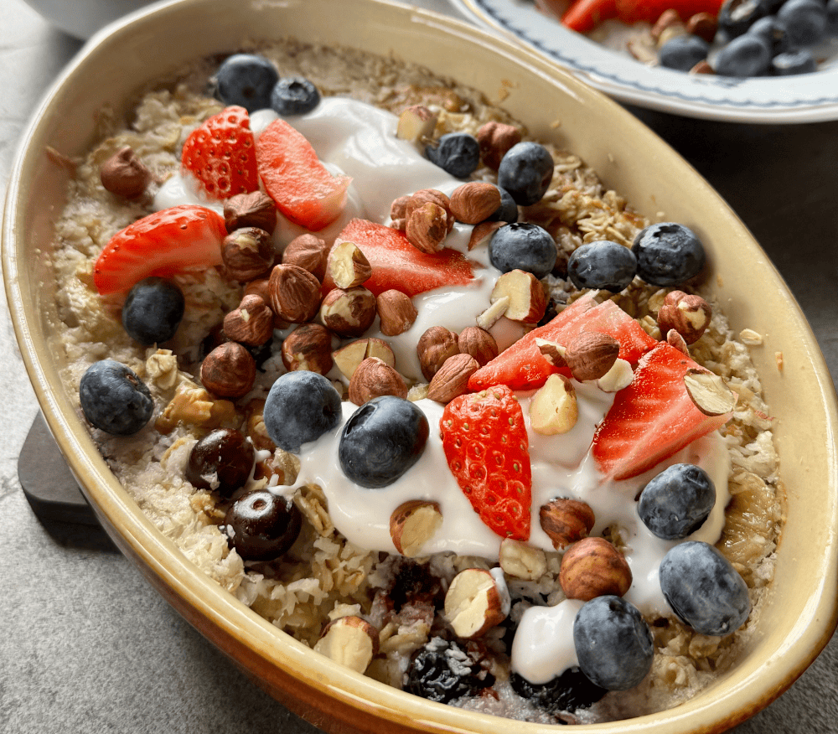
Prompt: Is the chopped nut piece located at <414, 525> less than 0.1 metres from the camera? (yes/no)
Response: No

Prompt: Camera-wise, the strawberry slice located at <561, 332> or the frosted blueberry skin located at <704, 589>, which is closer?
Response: The frosted blueberry skin

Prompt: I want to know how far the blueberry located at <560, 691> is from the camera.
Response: 0.202 metres

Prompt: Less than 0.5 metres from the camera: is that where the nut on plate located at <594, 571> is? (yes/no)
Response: Yes

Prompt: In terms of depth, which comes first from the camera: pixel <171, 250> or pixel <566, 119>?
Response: Pixel <171, 250>

